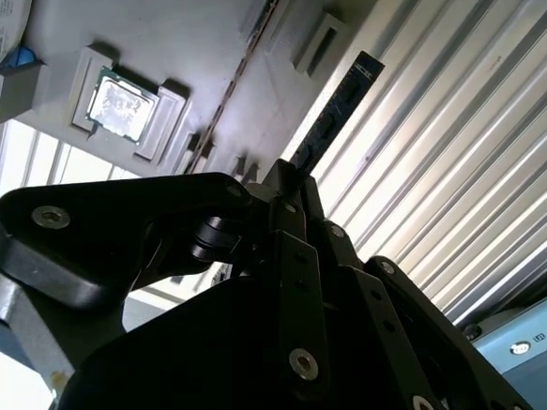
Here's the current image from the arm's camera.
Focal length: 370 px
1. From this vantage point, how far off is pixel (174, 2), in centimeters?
21.0cm.
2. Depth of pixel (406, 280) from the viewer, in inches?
4.5in.
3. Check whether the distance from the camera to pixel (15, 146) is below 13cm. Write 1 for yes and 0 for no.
0
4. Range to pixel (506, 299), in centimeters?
34.5cm.
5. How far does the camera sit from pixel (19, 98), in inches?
8.7in.
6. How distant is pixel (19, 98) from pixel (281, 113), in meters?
0.159m.
